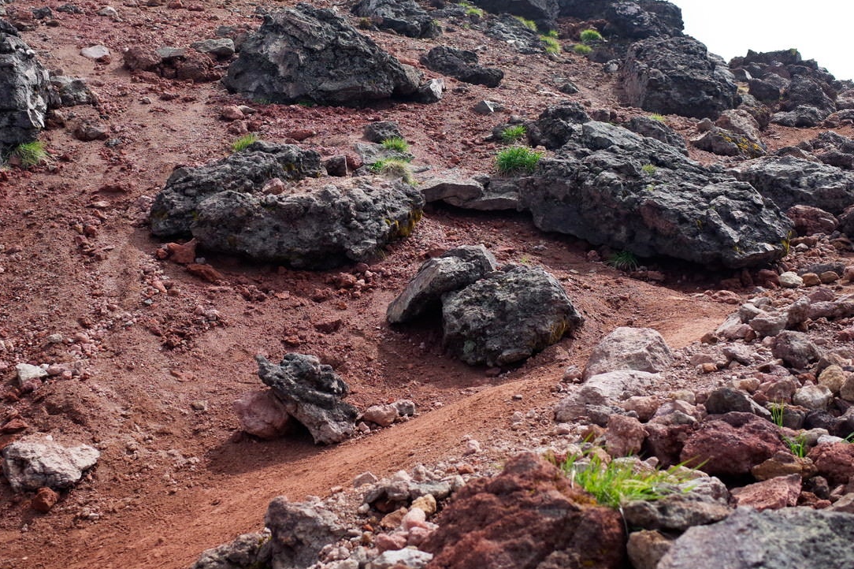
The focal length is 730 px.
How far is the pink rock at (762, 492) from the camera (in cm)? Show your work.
Opposite edges: (734, 499), (801, 487)
Real size: about 31.1 cm
Size in pixels = sqrt((801 - 734)^2 + (499 - 487)^2) = 68 px
Depth = focal length * real size / size in pixels = 730 * 31.1 / 68 = 333.9 cm
